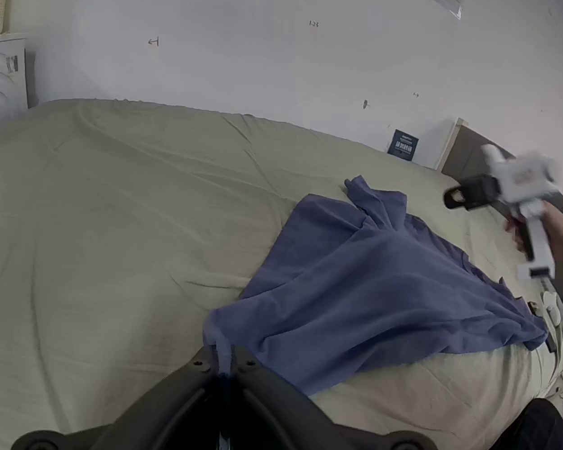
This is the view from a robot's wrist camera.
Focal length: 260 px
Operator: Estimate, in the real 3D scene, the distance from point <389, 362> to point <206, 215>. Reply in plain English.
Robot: Point <206, 215> lies at a distance from point <389, 362> of about 0.290 metres.
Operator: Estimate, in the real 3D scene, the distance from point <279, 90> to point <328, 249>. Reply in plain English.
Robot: Point <328, 249> lies at a distance from point <279, 90> of about 0.925 metres.
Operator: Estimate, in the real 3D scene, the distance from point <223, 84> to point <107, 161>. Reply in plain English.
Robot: Point <107, 161> lies at a distance from point <223, 84> of about 0.763 metres.
